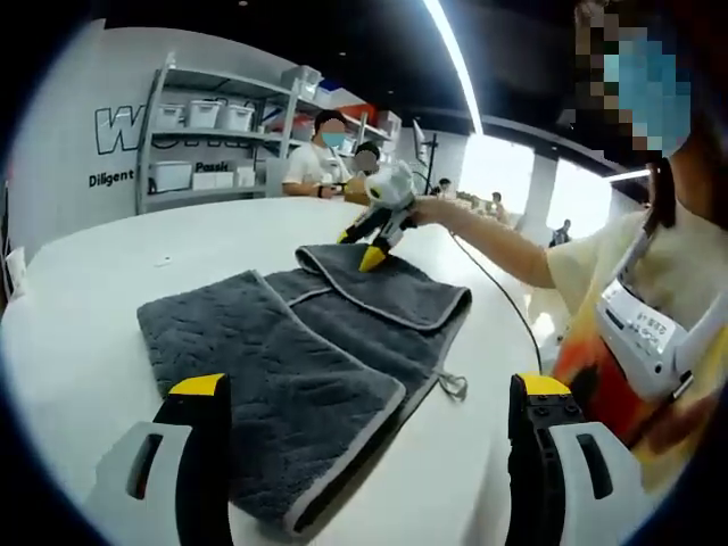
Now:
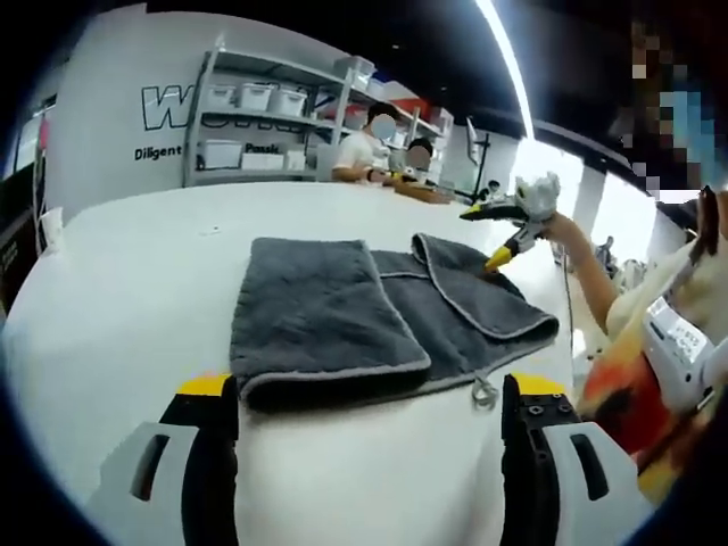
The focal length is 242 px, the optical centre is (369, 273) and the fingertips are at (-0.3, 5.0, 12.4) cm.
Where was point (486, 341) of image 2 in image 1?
[423, 336]
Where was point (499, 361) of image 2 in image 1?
[443, 349]
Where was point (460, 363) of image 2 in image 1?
[420, 371]
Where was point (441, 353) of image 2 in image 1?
[400, 368]
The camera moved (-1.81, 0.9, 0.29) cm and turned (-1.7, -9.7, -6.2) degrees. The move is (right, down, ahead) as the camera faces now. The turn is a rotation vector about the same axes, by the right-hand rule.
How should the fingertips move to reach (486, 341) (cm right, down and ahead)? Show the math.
In image 1: (423, 336)
Lens distortion: too large to triangulate
Depth ≈ 23.6 cm
Right of the camera ≈ 12.9 cm
Down from the camera ≈ 7.5 cm
Offset = (right, down, depth) − fingertips = (12.9, 7.5, 23.6) − (-0.3, 5.0, 12.4) = (13.2, 2.5, 11.2) cm
Between the fingers? no
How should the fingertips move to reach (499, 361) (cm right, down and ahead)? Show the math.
In image 1: (443, 349)
Lens distortion: too large to triangulate
Depth ≈ 21.6 cm
Right of the camera ≈ 13.8 cm
Down from the camera ≈ 9.3 cm
Offset = (right, down, depth) − fingertips = (13.8, 9.3, 21.6) − (-0.3, 5.0, 12.4) = (14.1, 4.3, 9.2) cm
Between the fingers? no
